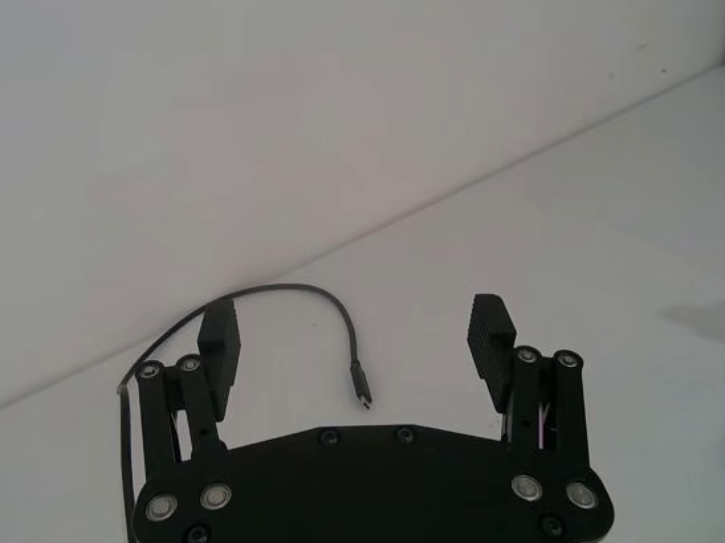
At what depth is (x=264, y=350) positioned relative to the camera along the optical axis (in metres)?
0.456

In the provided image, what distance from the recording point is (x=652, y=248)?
1.479 ft

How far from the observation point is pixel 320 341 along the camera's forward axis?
45.1 centimetres

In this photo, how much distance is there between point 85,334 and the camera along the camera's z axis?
0.430m

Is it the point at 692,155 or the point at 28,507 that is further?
the point at 692,155

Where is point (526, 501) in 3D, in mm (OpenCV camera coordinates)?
(33, 46, 104)

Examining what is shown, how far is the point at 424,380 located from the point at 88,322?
0.283 m

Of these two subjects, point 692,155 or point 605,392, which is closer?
point 605,392

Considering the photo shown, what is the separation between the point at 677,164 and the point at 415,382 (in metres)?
0.384

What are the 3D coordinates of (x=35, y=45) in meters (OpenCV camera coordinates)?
(-0.218, -0.150, 0.338)

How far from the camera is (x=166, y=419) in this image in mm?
135

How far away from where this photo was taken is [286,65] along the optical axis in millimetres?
439

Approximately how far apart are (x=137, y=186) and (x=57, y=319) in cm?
12.9

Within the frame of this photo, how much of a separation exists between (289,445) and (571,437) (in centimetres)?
7.0

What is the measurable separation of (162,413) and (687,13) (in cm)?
84.6

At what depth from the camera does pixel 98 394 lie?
0.441 metres

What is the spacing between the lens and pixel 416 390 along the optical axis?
1.234 ft

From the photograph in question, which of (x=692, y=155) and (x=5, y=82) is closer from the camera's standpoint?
(x=5, y=82)

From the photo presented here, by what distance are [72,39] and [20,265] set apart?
0.169m

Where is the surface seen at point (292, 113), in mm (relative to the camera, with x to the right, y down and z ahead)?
(-61, -137, 455)

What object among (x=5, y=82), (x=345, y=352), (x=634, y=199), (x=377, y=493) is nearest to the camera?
(x=377, y=493)

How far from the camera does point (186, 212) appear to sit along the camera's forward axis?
17.02 inches

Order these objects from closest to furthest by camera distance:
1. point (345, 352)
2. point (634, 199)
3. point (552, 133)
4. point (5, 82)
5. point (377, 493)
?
point (377, 493), point (5, 82), point (345, 352), point (634, 199), point (552, 133)
